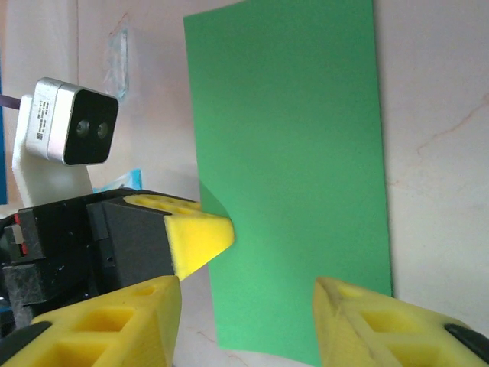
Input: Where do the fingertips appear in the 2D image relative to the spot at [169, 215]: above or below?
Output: Below
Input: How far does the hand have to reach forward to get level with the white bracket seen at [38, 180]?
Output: 3.2 inches
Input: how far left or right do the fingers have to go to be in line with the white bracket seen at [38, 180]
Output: Left 4.6 inches
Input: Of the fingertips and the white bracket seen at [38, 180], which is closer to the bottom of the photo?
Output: The fingertips
